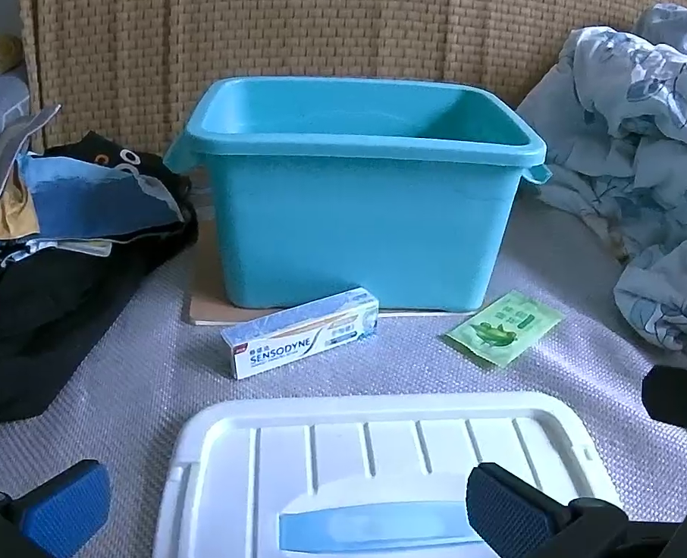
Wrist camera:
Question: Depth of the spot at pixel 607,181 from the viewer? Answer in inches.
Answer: 22 inches

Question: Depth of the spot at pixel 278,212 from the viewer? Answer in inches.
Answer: 16 inches

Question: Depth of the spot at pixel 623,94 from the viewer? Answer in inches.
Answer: 19 inches

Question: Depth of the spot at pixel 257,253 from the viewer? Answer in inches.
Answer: 17 inches

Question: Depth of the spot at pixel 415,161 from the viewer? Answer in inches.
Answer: 15 inches

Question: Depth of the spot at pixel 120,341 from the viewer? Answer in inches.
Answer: 16 inches

